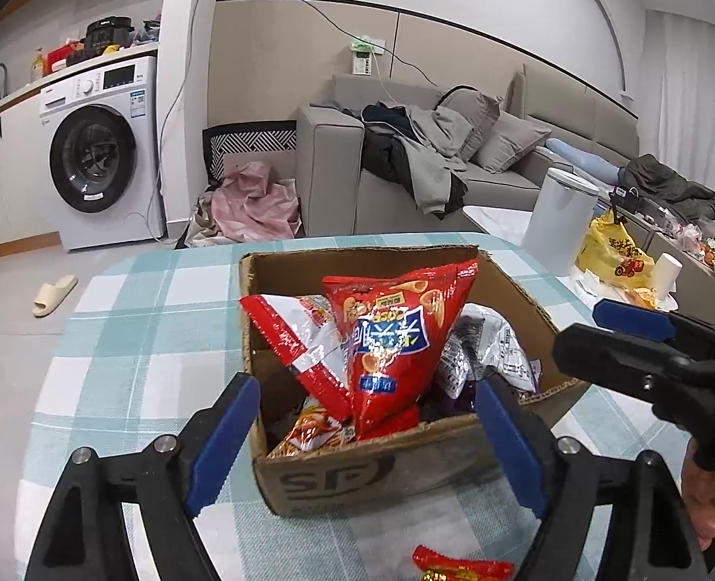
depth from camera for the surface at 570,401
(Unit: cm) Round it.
21 cm.
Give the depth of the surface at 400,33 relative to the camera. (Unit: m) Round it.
1.79 m.
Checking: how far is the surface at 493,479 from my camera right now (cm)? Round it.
25 cm.
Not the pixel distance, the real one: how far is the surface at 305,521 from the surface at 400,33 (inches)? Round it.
103 in.
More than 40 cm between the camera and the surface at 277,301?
No.
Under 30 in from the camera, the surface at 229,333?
Yes.
